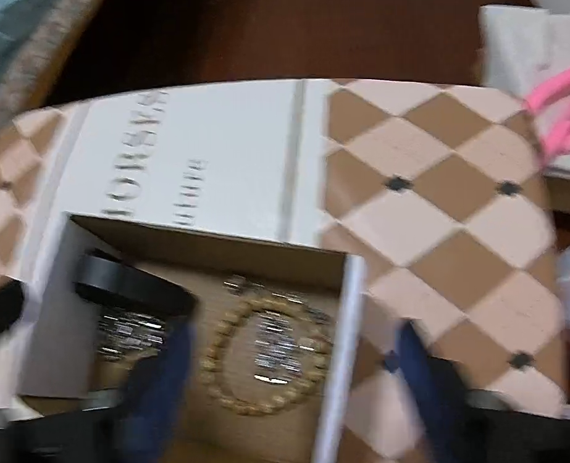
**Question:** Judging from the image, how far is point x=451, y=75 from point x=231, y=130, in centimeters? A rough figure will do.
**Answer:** I'd say 77cm.

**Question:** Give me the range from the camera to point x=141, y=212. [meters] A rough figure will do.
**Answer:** Roughly 0.28m from the viewpoint.

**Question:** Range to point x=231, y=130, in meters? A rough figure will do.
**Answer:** That's 0.30m.

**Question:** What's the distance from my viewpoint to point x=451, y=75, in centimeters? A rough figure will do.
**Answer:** I'd say 83cm.

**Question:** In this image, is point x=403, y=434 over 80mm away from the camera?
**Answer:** Yes.

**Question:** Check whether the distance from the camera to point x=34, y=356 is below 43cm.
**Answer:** Yes.

